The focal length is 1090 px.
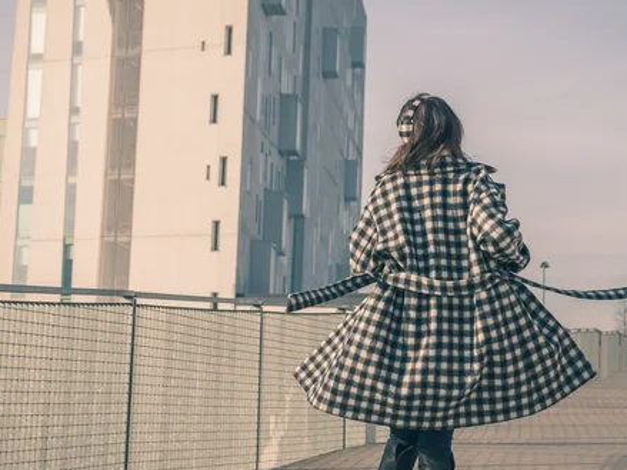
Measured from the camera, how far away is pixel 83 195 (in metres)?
43.5

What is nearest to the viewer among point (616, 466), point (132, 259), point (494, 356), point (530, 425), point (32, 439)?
point (494, 356)

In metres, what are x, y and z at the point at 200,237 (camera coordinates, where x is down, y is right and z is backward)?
(0.10, -4.14, -40.20)

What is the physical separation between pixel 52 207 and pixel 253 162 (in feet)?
28.0

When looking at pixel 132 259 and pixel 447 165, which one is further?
pixel 132 259

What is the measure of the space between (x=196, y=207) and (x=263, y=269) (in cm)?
341

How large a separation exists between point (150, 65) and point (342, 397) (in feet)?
129

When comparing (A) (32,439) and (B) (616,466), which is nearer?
(A) (32,439)

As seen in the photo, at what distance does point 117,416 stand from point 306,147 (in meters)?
43.6

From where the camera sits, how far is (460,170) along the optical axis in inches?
180

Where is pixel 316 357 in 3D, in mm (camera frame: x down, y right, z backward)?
(524, 12, -4673)

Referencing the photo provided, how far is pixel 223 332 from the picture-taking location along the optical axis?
8.79 metres

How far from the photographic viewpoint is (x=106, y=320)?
22.6 feet

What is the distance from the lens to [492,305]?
4.38 metres

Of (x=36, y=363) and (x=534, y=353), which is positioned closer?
(x=534, y=353)

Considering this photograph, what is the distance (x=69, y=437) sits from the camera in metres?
6.46

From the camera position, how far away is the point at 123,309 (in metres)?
7.20

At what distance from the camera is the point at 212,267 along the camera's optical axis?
3981 cm

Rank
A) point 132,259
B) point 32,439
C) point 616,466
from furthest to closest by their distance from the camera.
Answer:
point 132,259
point 616,466
point 32,439

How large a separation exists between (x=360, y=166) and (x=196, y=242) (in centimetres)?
3347

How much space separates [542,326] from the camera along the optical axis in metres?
4.51

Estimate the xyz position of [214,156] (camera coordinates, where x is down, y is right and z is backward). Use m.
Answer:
(-2.91, -3.65, -40.55)

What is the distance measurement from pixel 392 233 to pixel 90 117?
40.7 meters
